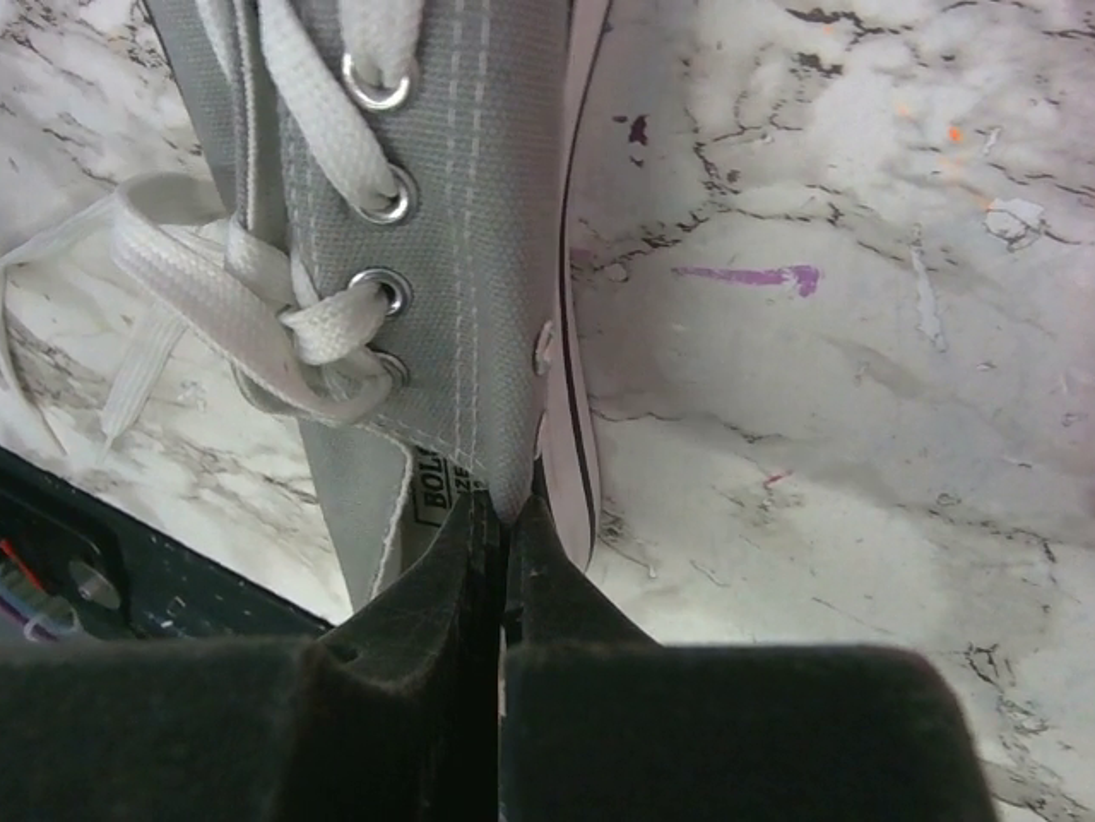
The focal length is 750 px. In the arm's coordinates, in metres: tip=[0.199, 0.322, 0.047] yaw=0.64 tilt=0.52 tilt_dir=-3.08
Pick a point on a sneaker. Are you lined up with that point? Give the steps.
Sneaker: pixel (358, 264)
Where the gripper would land: (558, 447)
Offset right in the image ≈ -0.019 m
Offset up in the image ≈ 0.053 m
Image right, in the arm's axes = (cos(yaw), sin(yaw)) = (cos(0.64), sin(0.64)) = (0.802, 0.597)
Image up, in the arm's axes = (-sin(yaw), cos(yaw)) = (-0.597, 0.802)
Move = offset right × image right + offset up × image up = -0.019 × (0.802, 0.597) + 0.053 × (-0.597, 0.802) = (-0.047, 0.031) m
New position = tip + move = (0.199, 0.322) + (-0.047, 0.031) = (0.152, 0.353) m
Distance to move = √((-0.047)² + 0.031²) = 0.056 m
Lined up (within 0.02 m)? 0.056 ≥ 0.02, so no
